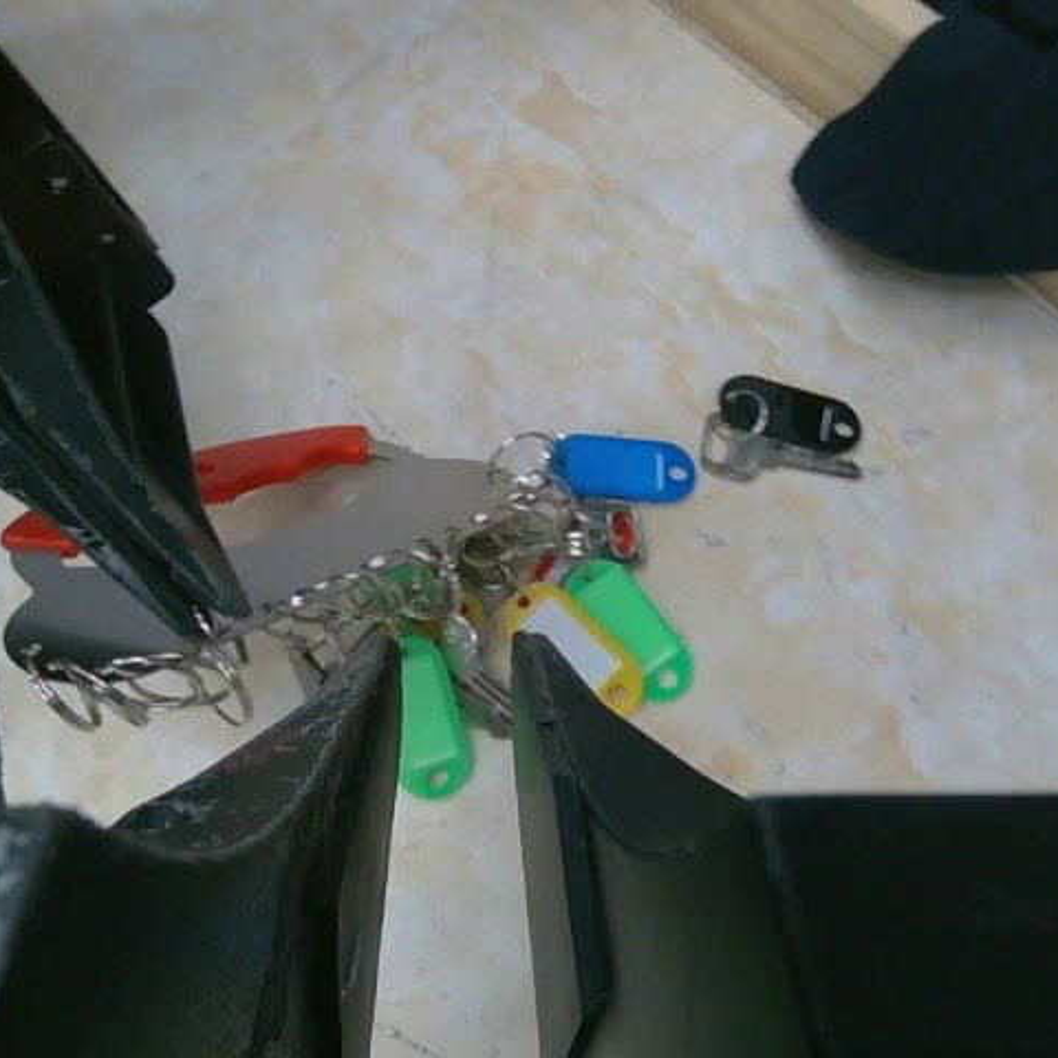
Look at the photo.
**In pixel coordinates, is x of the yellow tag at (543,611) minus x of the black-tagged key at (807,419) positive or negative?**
negative

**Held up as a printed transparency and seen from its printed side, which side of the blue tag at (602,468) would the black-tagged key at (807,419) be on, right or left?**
right

